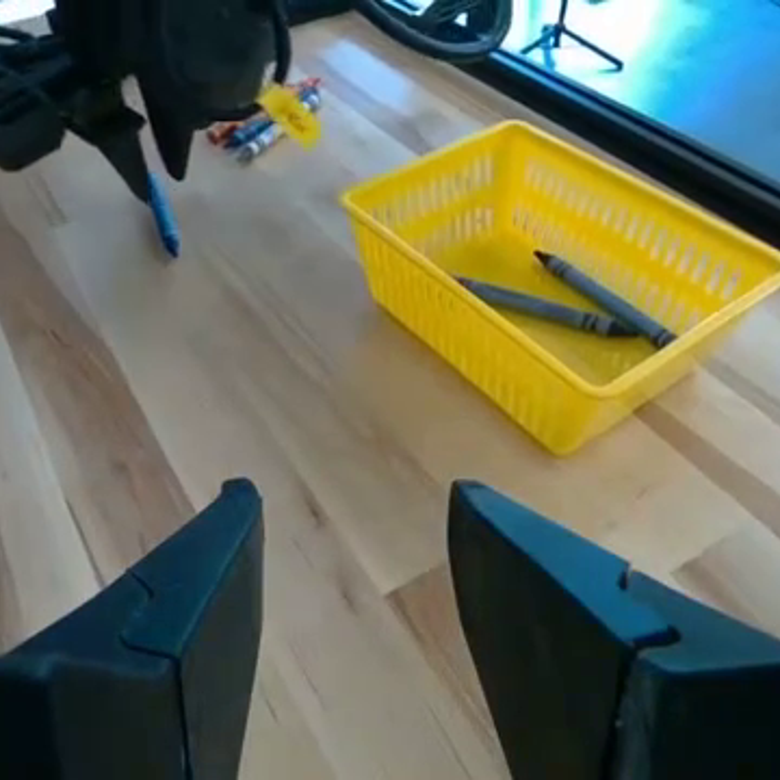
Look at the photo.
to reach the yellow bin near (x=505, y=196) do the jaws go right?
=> Yes
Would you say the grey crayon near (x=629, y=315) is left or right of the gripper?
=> Right
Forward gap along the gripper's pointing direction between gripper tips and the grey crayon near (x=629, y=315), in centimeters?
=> 21.5 centimeters
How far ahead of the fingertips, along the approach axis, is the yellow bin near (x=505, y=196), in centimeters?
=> 28.0 centimeters
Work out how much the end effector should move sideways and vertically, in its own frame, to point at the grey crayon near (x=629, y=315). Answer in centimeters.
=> 13.9 centimeters right and 2.4 centimeters down
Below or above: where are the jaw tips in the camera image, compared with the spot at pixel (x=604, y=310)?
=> Below
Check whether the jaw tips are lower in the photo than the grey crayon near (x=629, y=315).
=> Yes
